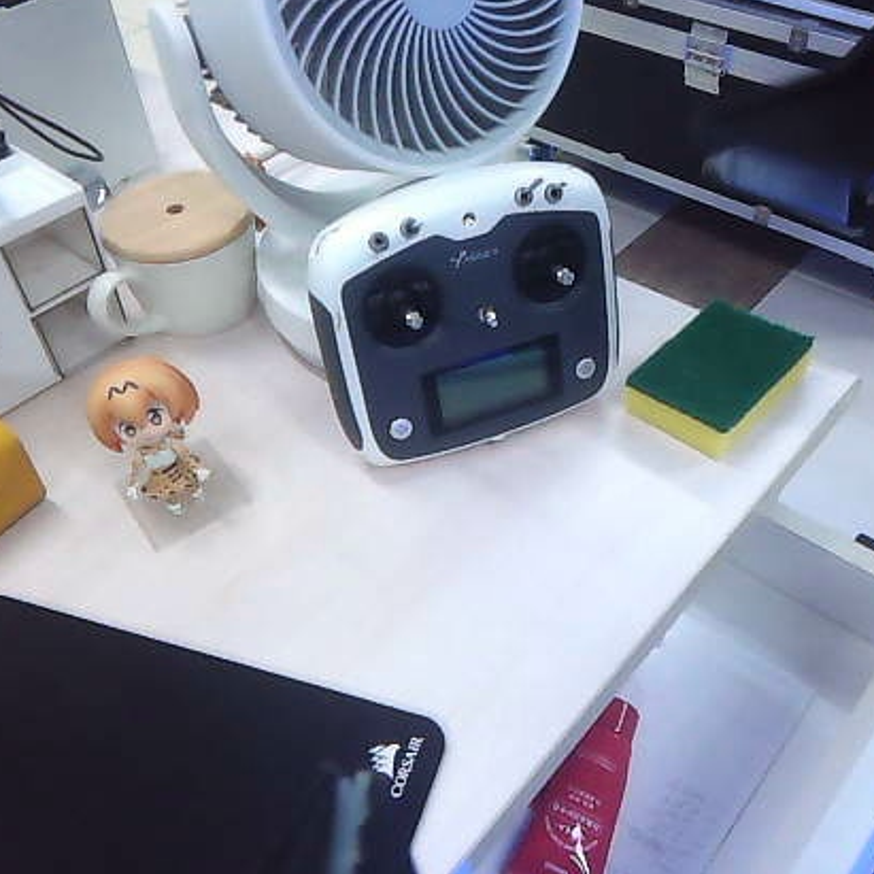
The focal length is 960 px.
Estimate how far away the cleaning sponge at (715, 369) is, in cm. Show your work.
Physical span ≈ 7.5 cm
Endpoints: (678, 333), (761, 415)
Apparent span = √((761 − 678)² + (415 − 333)²) = 117 px
Depth = focal length × physical span / apparent span = 960 × 7.5 / 117 = 61.5 cm
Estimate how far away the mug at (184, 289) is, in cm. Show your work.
Physical span ≈ 11.3 cm
Endpoints: (89, 313), (254, 273)
Apparent span = √((254 − 89)² + (313 − 273)²) = 170 px
Depth = focal length × physical span / apparent span = 960 × 11.3 / 170 = 63.8 cm
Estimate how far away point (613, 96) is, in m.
2.019
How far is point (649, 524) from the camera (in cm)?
53.8
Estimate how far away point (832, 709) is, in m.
0.614
